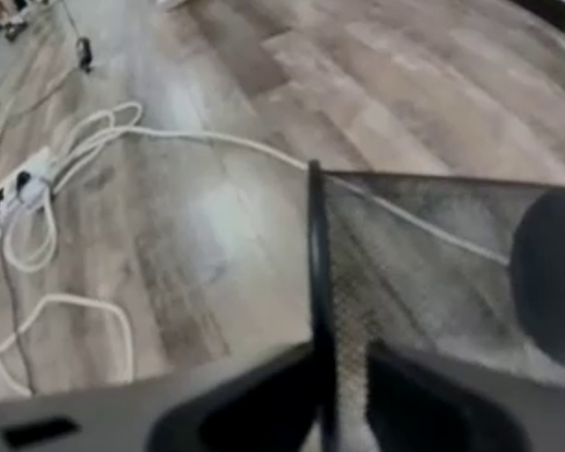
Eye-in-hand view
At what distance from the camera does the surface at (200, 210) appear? 43 cm
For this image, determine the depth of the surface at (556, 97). 36 cm
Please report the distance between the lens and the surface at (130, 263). 42 cm
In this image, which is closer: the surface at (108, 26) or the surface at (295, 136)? The surface at (295, 136)
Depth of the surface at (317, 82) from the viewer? 50 cm
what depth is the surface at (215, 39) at 67 cm
